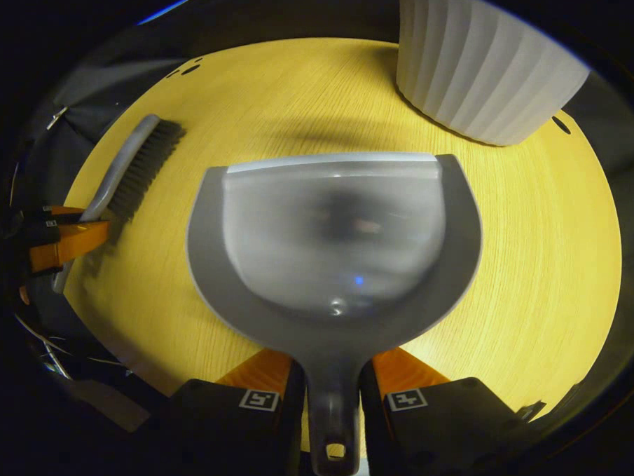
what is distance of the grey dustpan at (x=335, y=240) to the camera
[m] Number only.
0.165

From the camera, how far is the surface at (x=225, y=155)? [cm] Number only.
21.1

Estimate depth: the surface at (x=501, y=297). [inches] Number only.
5.8

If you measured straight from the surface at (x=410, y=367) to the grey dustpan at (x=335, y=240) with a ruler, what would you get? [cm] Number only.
11.1

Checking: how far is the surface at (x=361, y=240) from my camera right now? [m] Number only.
0.163

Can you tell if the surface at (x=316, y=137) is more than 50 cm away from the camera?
no

